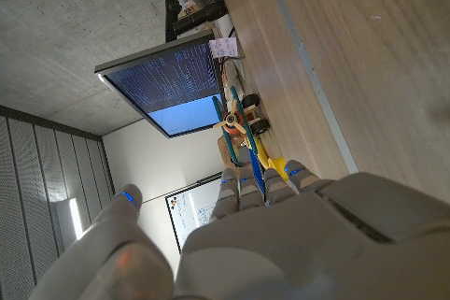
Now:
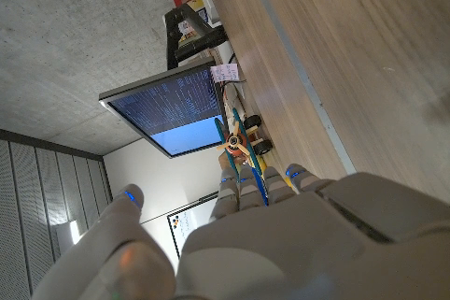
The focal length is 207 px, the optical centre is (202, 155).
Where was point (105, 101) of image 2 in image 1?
[102, 74]
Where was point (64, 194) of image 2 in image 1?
[64, 173]
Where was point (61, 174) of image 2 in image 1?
[60, 153]
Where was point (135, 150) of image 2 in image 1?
[134, 131]
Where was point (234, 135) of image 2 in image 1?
[232, 113]
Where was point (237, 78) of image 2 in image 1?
[236, 53]
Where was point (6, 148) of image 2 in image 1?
[3, 124]
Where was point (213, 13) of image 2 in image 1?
out of view
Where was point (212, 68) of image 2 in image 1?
[210, 42]
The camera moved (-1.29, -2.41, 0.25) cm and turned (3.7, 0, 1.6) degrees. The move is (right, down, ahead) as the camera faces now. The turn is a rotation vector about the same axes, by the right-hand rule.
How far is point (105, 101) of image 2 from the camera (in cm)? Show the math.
In image 1: (102, 74)
Lens distortion: small, but non-square pixels can throw off triangulation
Depth ≈ 64.9 cm
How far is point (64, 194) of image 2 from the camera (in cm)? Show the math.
In image 1: (64, 173)
Lens distortion: small
Without the rotation = (64, 173) rotated by (-3.7, 0, -1.6) degrees = (64, 190)
Parallax in y = 190 − 194 = -4 px, too small to triangulate
Depth ≈ 186.7 cm
